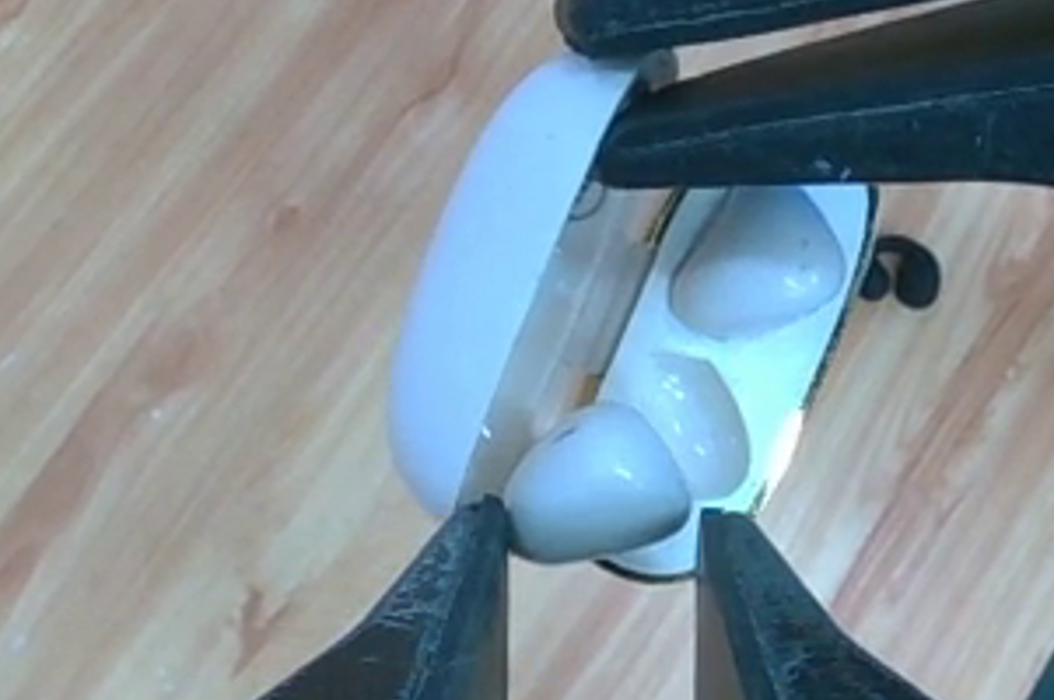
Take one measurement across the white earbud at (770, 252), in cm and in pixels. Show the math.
Actual size ≈ 1.8 cm
Opposite edges: (670, 302), (827, 224)
Size in pixels = √((827 − 670)² + (302 − 224)²) = 175 px
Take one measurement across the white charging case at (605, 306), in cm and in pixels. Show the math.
Actual size ≈ 4.3 cm
Opposite edges: (431, 239), (812, 387)
Size in pixels = √((812 − 431)² + (387 − 239)²) = 409 px
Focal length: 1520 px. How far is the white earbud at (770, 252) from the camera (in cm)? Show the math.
Distance from the camera = focal length × actual size ÷ size in pixels = 1520 × 1.8 ÷ 175 = 15.6 cm
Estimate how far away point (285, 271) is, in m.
0.420
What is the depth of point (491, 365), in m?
0.141
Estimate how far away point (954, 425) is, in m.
0.461
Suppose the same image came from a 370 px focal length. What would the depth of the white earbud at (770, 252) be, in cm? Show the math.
Distance from the camera = focal length × actual size ÷ size in pixels = 370 × 1.8 ÷ 175 = 3.8 cm
